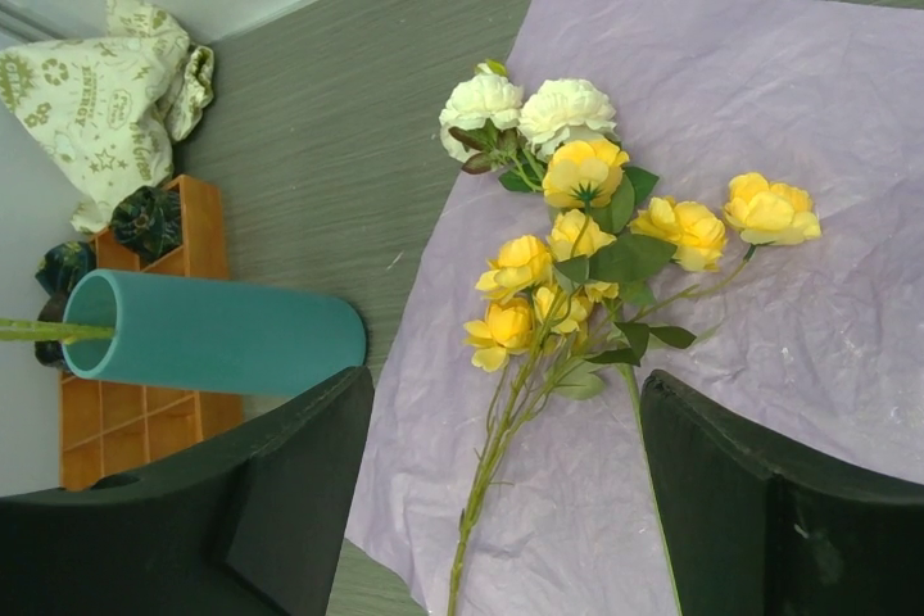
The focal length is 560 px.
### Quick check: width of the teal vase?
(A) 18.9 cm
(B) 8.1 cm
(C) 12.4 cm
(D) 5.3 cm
B

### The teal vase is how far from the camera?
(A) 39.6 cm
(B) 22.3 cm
A

